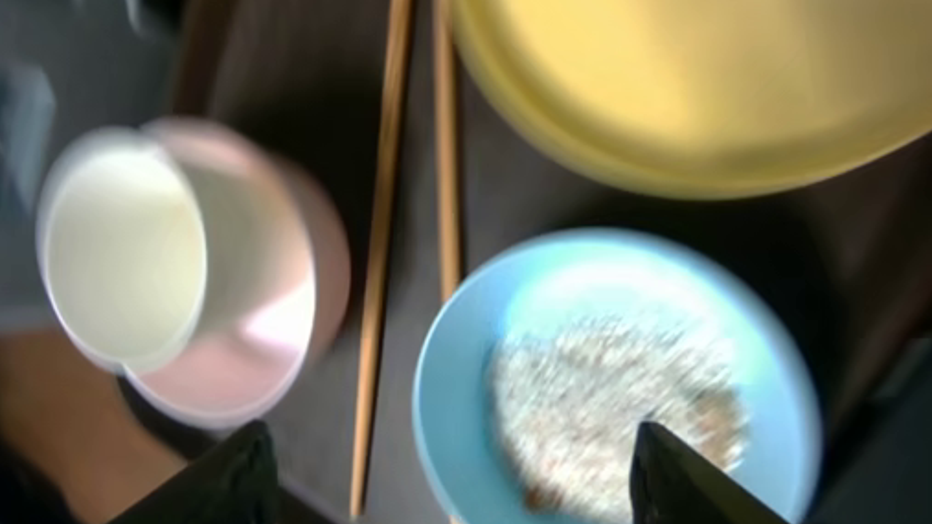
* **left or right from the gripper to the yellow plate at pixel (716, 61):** Right
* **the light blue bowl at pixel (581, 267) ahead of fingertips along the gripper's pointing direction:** 12.0 centimeters
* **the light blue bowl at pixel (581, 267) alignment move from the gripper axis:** 4.7 centimeters right, then 2.1 centimeters down
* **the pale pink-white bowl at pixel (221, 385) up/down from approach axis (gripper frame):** 7.4 centimeters down
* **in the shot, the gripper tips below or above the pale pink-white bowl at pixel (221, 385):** Below
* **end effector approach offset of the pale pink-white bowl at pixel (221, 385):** 12.1 centimeters
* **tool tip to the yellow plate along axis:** 14.0 centimeters
